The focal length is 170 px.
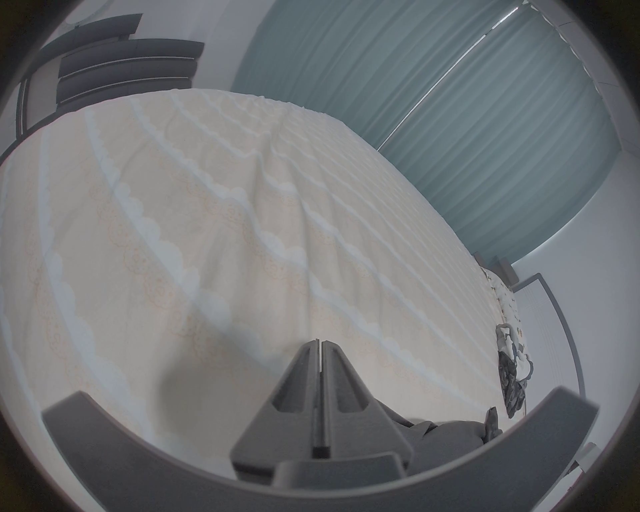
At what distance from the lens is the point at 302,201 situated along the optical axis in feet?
0.686

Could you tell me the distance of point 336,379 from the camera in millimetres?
63

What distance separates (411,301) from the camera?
227 mm

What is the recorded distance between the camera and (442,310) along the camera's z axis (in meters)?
0.272

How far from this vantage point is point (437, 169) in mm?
1129

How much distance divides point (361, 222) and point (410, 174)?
134.4 cm

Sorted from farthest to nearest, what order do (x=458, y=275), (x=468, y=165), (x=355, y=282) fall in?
(x=468, y=165)
(x=458, y=275)
(x=355, y=282)

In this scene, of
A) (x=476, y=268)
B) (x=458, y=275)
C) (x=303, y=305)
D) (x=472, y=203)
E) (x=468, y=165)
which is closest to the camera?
(x=303, y=305)

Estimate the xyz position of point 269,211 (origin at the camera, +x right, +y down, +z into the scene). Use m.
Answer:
(-0.051, -0.047, 0.170)

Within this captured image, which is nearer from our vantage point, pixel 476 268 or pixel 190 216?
pixel 190 216

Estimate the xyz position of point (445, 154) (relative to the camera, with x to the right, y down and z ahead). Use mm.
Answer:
(988, -801, 1041)

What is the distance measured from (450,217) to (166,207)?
1.772 meters

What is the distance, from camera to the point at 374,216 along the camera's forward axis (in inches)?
12.17

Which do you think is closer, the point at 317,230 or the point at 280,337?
the point at 280,337

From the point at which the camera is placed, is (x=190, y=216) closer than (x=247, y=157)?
Yes

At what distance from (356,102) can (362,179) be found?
1254mm

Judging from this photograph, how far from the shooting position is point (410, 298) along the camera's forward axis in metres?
0.230

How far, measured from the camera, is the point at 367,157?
2.062ft

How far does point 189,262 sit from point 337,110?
163.9 centimetres

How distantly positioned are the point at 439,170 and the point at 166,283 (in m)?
1.650

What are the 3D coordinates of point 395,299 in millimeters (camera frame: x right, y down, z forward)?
(99, 56, 209)

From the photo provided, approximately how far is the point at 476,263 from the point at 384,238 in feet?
4.210

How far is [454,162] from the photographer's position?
1.042m
